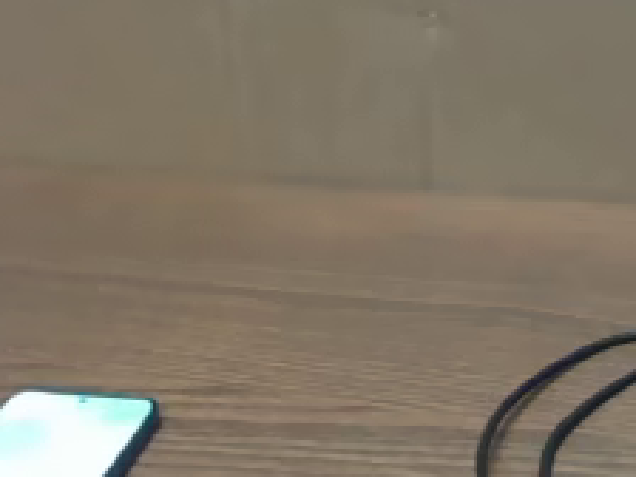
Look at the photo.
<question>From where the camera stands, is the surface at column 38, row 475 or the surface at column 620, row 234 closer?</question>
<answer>The surface at column 38, row 475 is nearer.</answer>
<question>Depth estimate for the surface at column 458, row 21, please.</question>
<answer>It's roughly 60.6cm from the lens.</answer>
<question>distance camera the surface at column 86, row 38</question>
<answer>Depth: 71.8cm.</answer>
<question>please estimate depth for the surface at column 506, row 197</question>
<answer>I'd estimate 63.4cm.</answer>
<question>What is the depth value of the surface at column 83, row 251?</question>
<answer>It's about 61.9cm away.</answer>
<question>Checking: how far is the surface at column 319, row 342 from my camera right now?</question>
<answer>It's about 49.2cm away.</answer>
